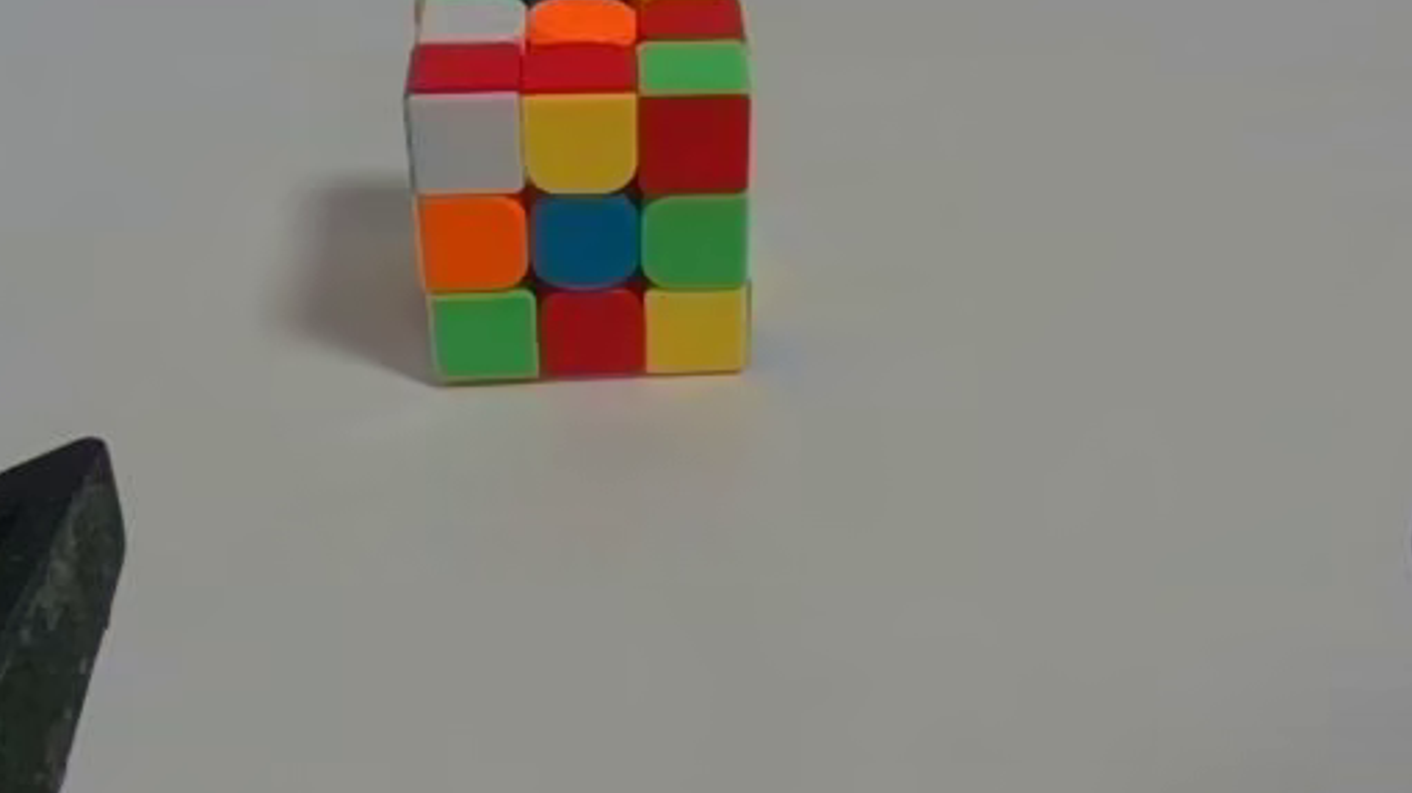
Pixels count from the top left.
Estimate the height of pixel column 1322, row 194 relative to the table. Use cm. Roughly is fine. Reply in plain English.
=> It's 0cm up.
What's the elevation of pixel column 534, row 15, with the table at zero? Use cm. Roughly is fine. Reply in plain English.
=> Its height is 6cm.
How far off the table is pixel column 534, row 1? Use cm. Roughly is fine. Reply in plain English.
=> Its height is 6cm.
